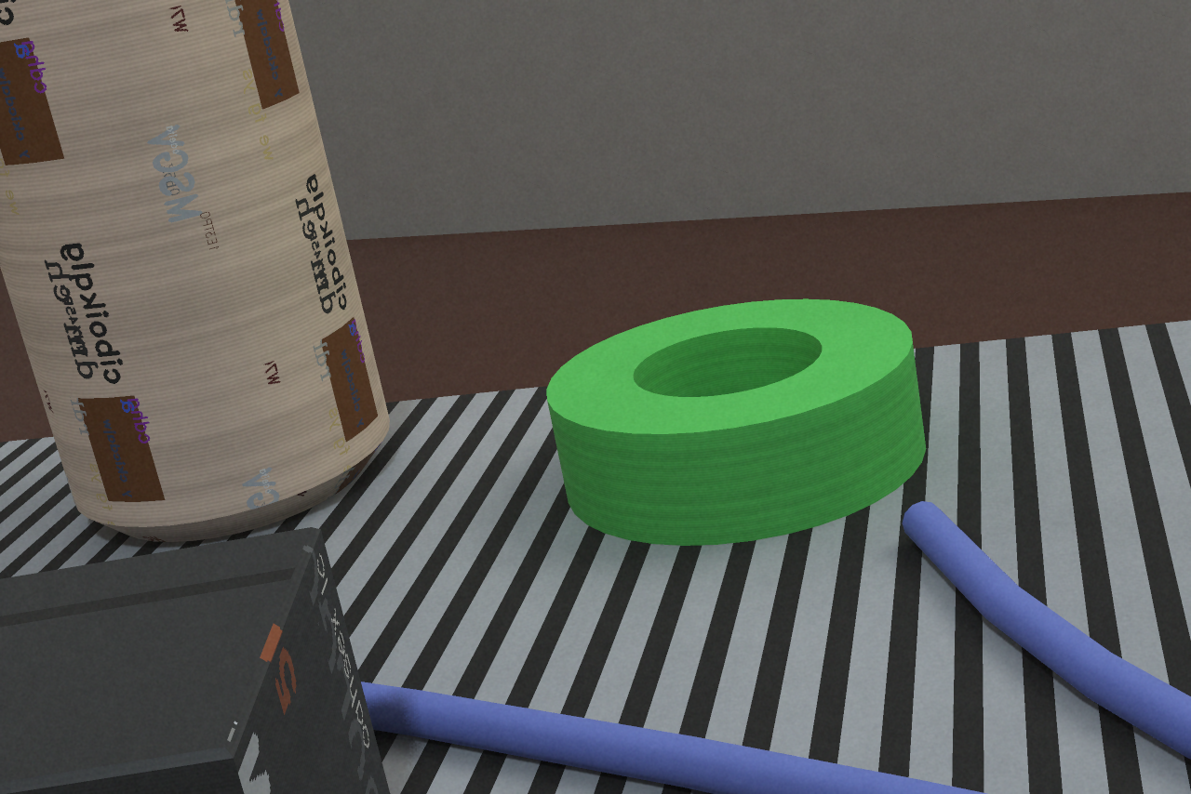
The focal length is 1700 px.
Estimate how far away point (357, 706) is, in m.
0.199
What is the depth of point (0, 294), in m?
3.912
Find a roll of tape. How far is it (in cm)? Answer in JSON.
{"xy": [742, 440], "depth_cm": 25.7}
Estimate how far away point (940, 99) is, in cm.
307.6
